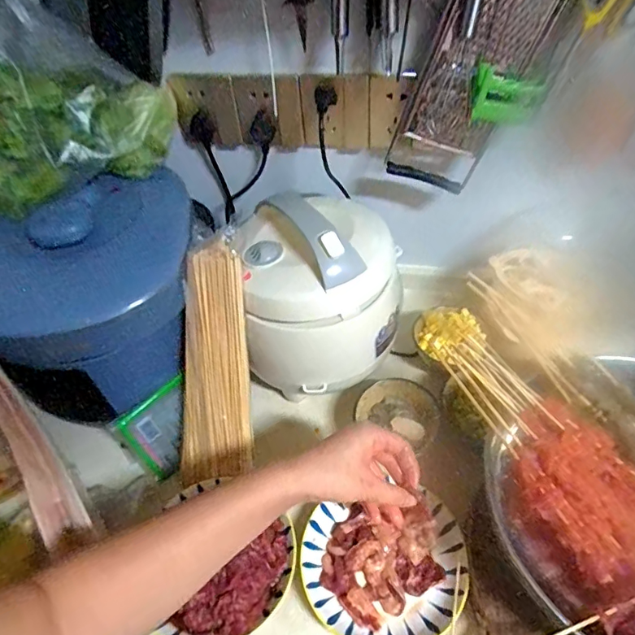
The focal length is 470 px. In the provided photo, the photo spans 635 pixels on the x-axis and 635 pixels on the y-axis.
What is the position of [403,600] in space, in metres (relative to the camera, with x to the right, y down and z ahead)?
(0.090, 0.296, 0.481)

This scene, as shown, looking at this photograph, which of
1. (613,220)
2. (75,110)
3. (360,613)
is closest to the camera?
(360,613)

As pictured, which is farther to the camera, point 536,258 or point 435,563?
point 536,258

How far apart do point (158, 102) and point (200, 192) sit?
0.165 metres

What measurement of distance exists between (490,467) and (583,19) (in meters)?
0.448

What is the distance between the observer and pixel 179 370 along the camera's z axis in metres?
0.590

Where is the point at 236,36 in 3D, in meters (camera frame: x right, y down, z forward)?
(-0.092, -0.320, 0.545)

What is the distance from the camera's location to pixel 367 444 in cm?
43.0

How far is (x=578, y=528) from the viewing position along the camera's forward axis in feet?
1.429

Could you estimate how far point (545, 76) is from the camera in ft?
1.633

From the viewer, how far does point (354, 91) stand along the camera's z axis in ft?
1.806

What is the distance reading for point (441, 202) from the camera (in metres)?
0.672

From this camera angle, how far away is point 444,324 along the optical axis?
25.75 inches

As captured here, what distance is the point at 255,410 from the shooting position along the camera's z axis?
0.667m

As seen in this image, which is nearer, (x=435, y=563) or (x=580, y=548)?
(x=580, y=548)

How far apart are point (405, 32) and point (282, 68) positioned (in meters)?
0.149

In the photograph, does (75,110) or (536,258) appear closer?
(75,110)

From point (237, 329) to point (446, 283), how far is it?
0.380 metres

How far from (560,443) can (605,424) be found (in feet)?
0.205

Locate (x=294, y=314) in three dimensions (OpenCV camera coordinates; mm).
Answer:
(-26, -4, 533)

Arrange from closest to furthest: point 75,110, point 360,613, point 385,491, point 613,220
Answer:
point 385,491 → point 360,613 → point 75,110 → point 613,220

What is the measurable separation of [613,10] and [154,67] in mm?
476

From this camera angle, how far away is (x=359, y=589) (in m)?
0.490
